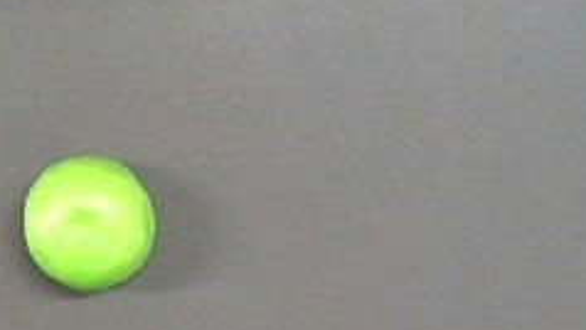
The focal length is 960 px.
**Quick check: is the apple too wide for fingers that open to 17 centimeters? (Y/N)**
N

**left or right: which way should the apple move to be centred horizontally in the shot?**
right

